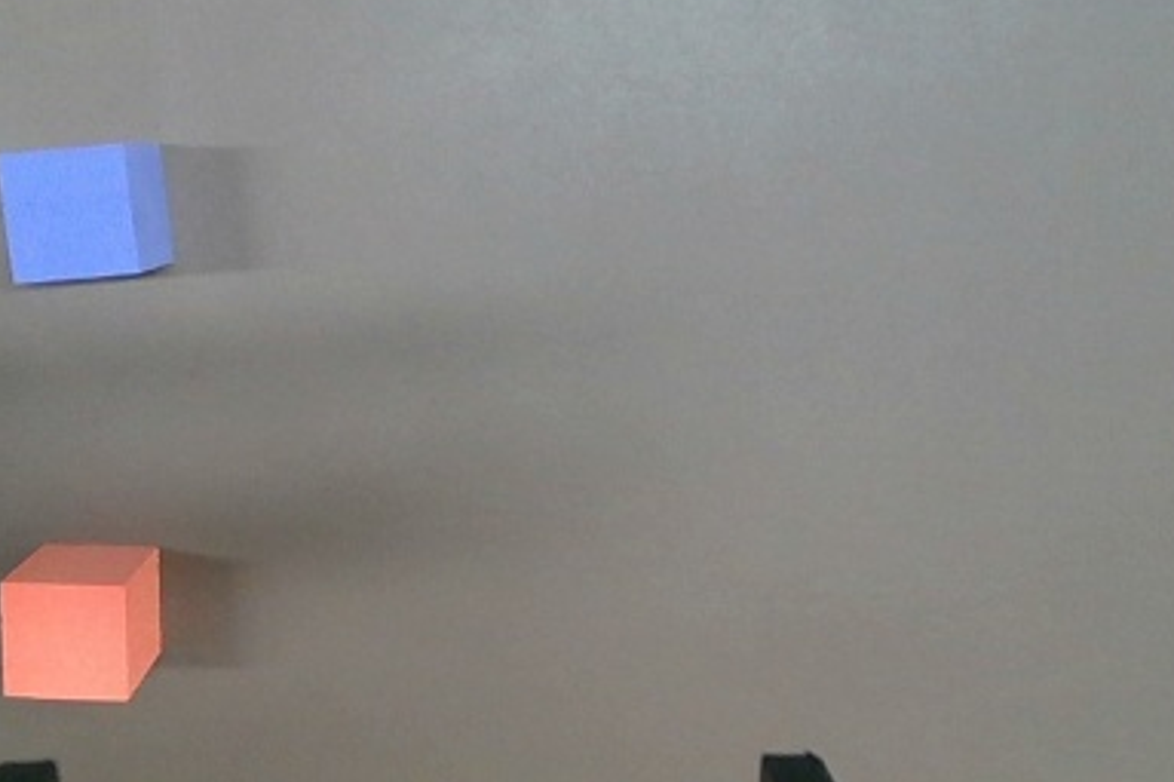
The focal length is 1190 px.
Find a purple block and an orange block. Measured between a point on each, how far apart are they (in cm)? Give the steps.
Purple block: pixel (84, 213), depth ≈ 53.6 cm
Orange block: pixel (78, 624), depth ≈ 57.4 cm
Difference in the image plane ≈ 19.6 cm
Depth difference = 57.4 - 53.6 = 3.8 cm
Distance = sqrt(difference in the image plane^2 + depth difference^2) = sqrt(19.6^2 + 3.8^2) = 20.0 cm
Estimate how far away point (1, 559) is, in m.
0.63
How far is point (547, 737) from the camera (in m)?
0.64
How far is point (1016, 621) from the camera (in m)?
0.63
